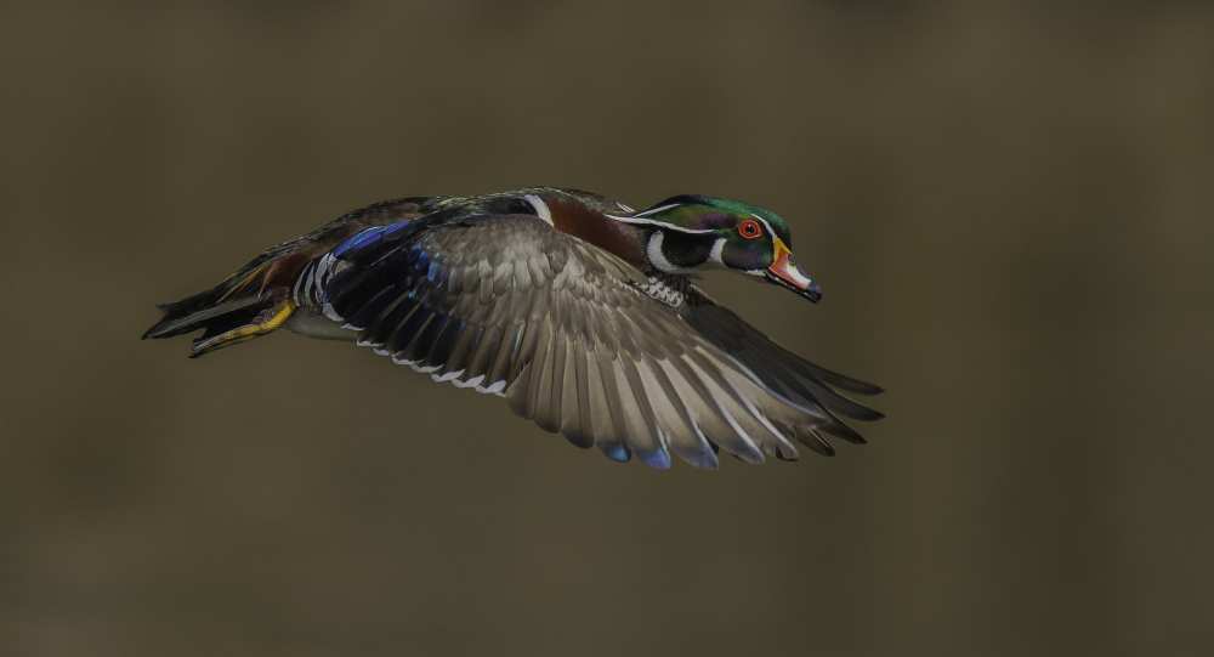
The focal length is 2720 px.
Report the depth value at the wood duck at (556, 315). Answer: ~1.87 m.
